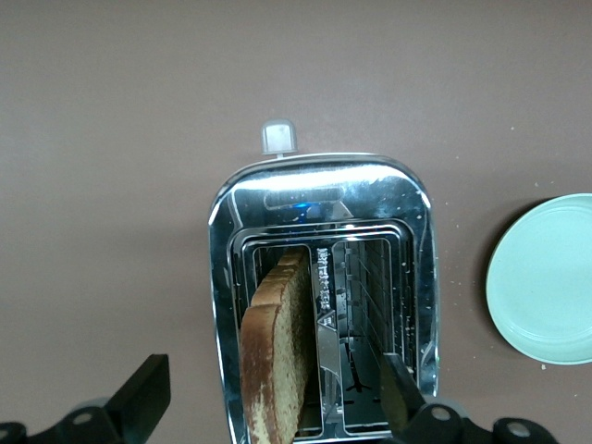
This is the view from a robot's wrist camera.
> If this photo were printed on thin paper and viewed from the front, which side would the mint-green plate at x=539, y=275 be on, left or right?
[1] right [2] left
[1]
> If the robot kept only the left half of the image, would the mint-green plate at x=539, y=275 still be visible?
[1] no [2] yes
[1]
